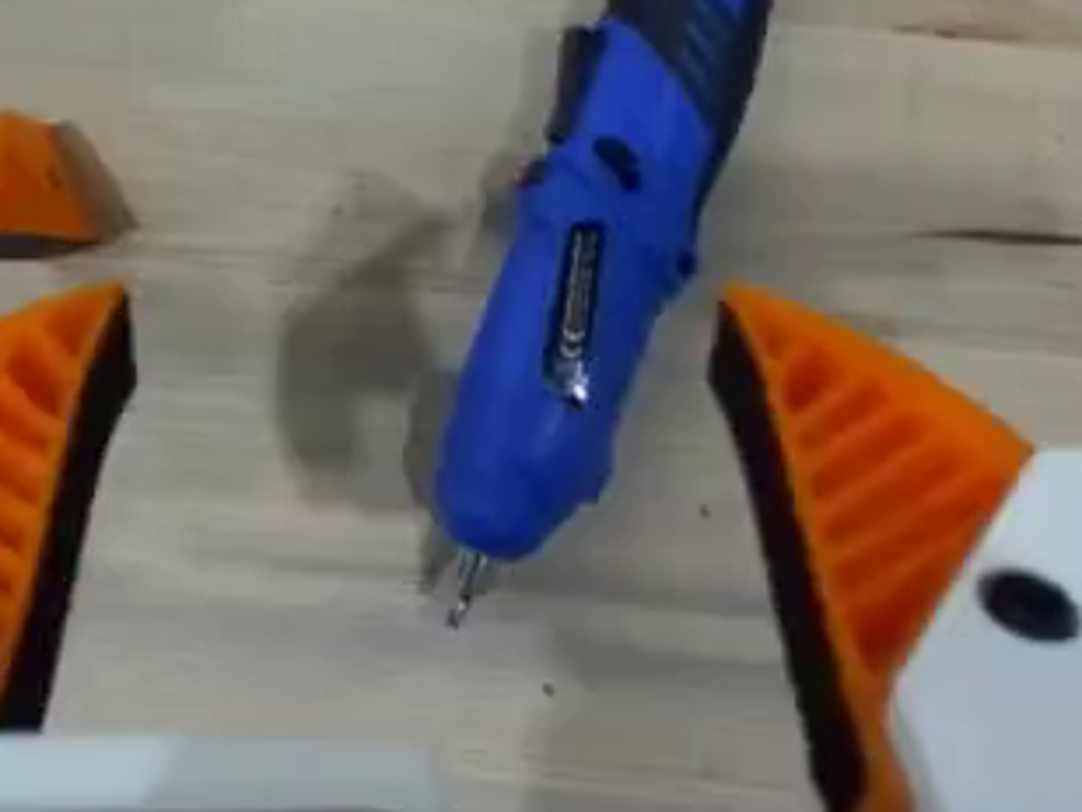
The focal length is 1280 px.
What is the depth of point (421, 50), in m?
0.395
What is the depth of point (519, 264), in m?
0.358
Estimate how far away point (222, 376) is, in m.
0.396
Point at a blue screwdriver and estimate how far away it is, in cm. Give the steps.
Position in the image: (660, 68)
Edge pixels: (516, 224), (687, 277)
Apparent span = √((687 - 516)² + (277 - 224)²) = 179 px
Actual span ≈ 5.1 cm
Depth = focal length · actual span / apparent span = 1280 · 5.1 / 179 = 36.5 cm
